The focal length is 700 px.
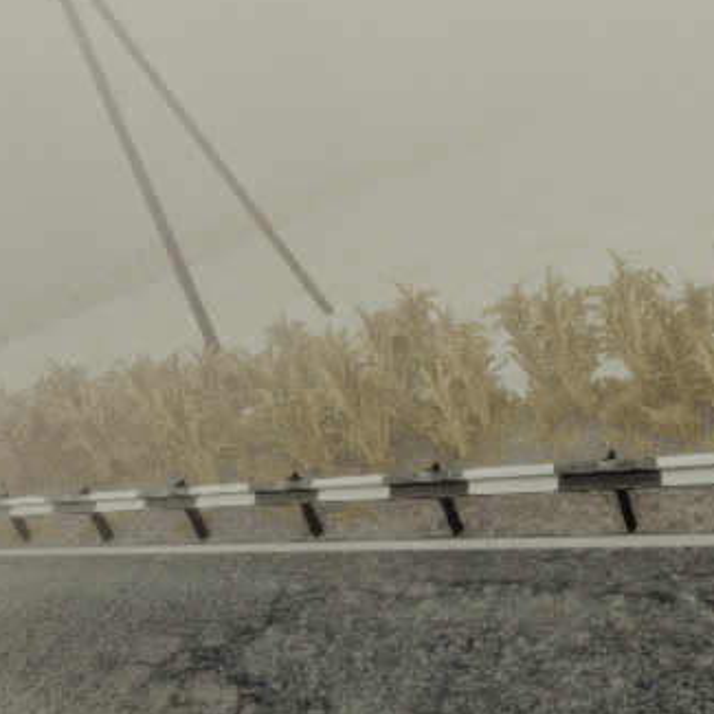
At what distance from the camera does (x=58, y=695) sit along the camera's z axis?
8192 mm

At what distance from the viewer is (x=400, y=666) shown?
6.40 meters

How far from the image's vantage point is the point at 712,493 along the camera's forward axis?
688 centimetres

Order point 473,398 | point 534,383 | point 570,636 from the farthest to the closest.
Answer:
point 534,383
point 473,398
point 570,636

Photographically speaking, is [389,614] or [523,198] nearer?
[389,614]

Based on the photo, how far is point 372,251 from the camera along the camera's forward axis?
29.2 meters

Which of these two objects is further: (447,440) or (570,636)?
(447,440)

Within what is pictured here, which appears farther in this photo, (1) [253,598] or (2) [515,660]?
(1) [253,598]

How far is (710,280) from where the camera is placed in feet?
43.2

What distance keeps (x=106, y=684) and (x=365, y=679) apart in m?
2.99

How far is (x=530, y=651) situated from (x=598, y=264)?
12.8 m

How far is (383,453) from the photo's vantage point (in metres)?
10.4

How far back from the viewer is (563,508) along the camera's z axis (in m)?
7.71

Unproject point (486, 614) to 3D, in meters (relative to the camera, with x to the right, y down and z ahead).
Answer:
(1.21, 2.26, 6.52)

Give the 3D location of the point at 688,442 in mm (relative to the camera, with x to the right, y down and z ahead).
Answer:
(3731, 959, 7529)

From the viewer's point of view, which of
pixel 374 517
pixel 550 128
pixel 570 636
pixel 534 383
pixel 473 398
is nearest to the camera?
pixel 570 636

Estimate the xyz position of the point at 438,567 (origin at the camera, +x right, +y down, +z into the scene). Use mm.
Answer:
(893, 2103, 7465)

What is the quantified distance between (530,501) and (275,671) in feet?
10.2

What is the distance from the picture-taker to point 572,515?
753cm

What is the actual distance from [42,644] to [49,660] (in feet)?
1.44
